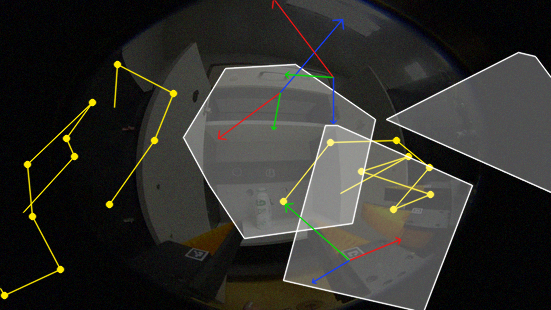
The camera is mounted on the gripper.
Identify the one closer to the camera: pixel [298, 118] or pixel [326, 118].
pixel [326, 118]
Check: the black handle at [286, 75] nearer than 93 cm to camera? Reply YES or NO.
YES.
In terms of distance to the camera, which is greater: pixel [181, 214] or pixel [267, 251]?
pixel [267, 251]
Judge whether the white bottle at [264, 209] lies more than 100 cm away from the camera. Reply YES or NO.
NO.
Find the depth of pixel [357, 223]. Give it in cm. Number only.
34.8
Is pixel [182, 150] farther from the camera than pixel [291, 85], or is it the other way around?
pixel [291, 85]
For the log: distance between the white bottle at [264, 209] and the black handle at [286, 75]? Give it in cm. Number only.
64.5
